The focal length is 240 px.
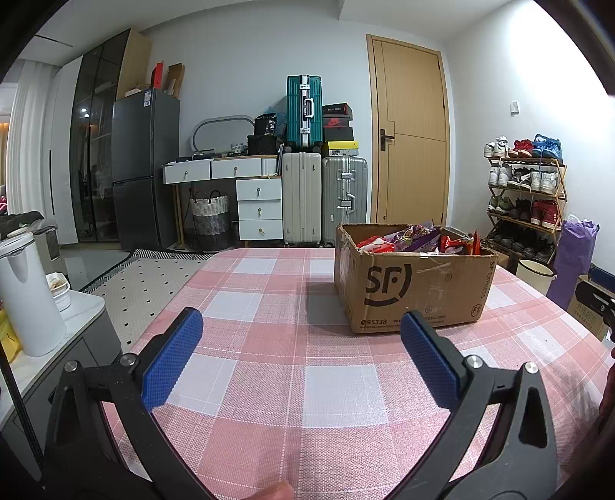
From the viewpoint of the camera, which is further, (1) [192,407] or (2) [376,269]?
(2) [376,269]

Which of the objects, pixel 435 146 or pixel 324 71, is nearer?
pixel 324 71

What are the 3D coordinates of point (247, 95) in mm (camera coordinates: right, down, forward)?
(-536, -1467, 2015)

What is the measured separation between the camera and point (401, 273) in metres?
0.241

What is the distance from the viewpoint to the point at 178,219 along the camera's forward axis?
196.4 centimetres

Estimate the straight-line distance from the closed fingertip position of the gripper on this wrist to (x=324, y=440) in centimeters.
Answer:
12.3

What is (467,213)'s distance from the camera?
2207 millimetres

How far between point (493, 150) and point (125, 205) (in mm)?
3262

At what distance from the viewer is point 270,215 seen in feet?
6.110

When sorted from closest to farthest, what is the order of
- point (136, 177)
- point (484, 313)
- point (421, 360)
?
point (421, 360) < point (484, 313) < point (136, 177)

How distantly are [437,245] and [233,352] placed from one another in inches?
12.26

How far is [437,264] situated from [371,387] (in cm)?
15.0

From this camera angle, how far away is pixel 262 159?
175.6 cm

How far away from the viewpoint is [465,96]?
185.5 cm

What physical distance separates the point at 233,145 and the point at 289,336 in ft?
6.680

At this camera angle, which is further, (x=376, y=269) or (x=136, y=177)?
(x=136, y=177)

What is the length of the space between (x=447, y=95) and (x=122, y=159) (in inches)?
143.91

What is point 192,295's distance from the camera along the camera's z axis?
36.4 centimetres

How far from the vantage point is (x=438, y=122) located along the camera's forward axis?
7.261ft

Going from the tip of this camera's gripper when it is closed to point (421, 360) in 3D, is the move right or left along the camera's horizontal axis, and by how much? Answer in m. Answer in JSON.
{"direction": "right", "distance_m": 0.050}

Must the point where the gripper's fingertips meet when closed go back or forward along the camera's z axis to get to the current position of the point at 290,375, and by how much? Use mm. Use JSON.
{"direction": "forward", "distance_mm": 80}

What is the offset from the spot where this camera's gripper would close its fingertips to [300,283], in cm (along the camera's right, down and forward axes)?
(0.0, 3.8, 28.3)

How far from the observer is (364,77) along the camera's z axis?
2034 millimetres

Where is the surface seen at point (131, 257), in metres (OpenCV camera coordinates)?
(-1.520, 0.144, 1.739)

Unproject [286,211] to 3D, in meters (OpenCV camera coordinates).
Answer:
(-0.109, -0.238, 1.850)

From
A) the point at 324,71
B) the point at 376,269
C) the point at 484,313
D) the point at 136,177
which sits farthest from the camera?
the point at 324,71

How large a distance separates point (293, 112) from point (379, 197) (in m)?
1.280
